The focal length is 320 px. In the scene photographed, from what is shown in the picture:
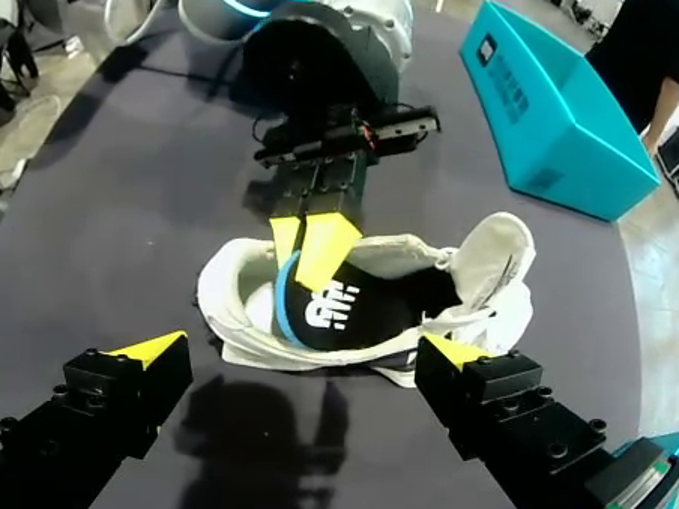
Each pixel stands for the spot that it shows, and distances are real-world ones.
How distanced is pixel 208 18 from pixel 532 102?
404mm

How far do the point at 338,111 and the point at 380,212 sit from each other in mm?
158

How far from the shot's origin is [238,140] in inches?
12.69

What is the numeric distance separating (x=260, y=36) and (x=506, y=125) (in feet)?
1.277

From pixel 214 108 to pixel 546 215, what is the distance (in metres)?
0.476

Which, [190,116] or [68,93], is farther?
[68,93]

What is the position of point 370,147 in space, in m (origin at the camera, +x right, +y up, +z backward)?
(0.019, 0.062, -0.178)

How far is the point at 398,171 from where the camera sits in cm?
35.2

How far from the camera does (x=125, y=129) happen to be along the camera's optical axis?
0.296m

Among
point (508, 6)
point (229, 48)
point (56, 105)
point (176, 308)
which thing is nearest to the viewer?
point (176, 308)

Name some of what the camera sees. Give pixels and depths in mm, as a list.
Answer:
- insole [331,311]: 180 mm
- shoe [472,283]: 183 mm

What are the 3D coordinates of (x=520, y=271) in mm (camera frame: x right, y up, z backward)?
(86, -10, -133)

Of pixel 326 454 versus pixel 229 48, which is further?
pixel 229 48

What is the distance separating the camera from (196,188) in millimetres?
289

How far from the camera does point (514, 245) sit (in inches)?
5.78

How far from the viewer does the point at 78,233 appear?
239 mm

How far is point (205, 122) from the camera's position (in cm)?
32.3

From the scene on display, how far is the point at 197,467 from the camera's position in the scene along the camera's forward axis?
0.197m
